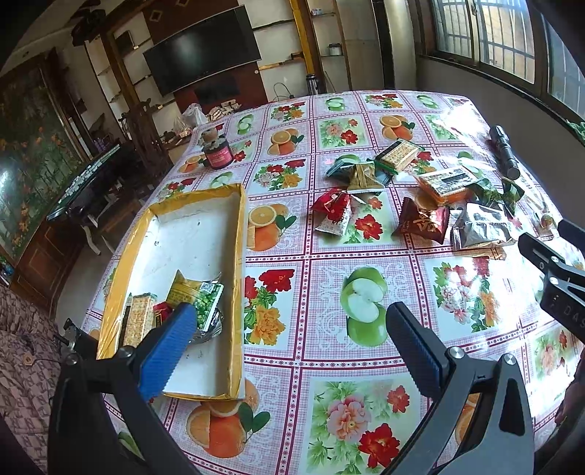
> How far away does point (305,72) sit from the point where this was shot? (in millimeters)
about 1813 mm
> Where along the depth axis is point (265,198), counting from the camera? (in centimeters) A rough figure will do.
about 35 cm
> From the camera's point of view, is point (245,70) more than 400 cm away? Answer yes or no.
no
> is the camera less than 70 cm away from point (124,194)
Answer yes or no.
no
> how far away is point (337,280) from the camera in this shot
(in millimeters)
about 226 mm
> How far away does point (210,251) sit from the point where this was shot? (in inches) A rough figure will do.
about 12 in
